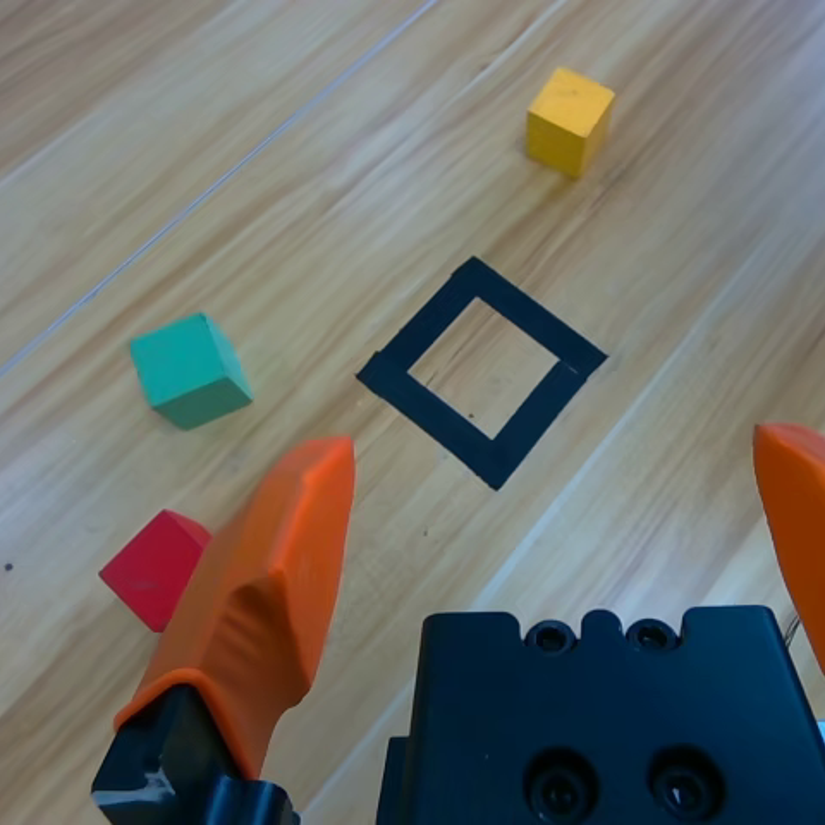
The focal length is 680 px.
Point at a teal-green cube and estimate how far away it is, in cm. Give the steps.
Pixel: (191, 368)
Edges: (169, 323), (209, 420)
Apparent size = sqrt((209 - 169)^2 + (420 - 323)^2) = 105 px
Physical size ≈ 5.4 cm
Distance = focal length * physical size / apparent size = 680 * 5.4 / 105 = 35.0 cm
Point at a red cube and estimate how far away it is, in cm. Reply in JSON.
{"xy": [152, 569], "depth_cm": 30.6}
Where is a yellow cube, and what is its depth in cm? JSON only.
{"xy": [568, 117], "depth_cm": 39.4}
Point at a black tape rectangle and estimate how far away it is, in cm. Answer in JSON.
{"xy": [478, 368], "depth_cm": 38.4}
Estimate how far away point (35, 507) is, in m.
0.351
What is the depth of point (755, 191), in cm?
42.9
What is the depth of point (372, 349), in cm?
38.6
